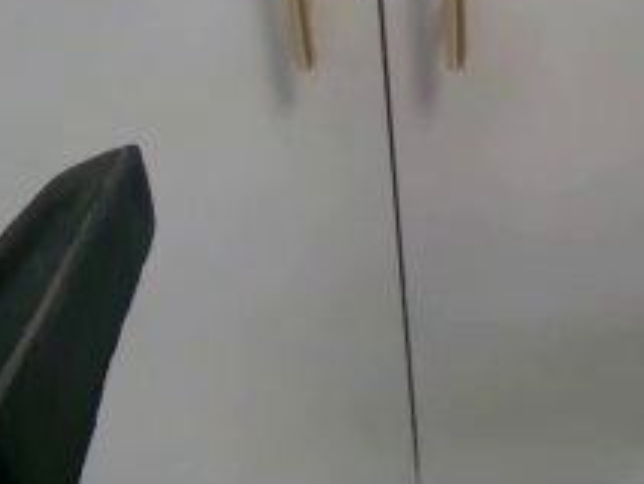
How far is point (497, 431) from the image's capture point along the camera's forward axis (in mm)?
738

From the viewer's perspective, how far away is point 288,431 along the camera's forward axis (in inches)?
29.44

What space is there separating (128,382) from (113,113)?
237mm

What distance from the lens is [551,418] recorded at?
0.73 metres

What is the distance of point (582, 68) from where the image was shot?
1.682ft

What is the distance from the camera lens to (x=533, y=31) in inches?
19.65

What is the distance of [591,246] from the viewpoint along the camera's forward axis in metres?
0.60

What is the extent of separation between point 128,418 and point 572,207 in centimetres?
37.2

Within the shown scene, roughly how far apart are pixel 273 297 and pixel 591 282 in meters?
0.21

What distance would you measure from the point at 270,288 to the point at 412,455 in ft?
0.69

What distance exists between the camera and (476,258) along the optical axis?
61.6 centimetres

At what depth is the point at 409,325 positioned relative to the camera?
2.172ft

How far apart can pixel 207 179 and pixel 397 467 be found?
316mm

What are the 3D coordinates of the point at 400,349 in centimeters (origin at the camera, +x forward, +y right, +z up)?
(67.8, 5.5, -7.6)

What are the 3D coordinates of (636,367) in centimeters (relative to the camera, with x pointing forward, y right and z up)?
(67.9, 22.6, -9.1)

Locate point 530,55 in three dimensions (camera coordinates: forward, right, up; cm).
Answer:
(50.9, 11.2, 10.0)

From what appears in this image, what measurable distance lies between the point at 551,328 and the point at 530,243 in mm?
83

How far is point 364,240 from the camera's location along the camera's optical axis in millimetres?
609
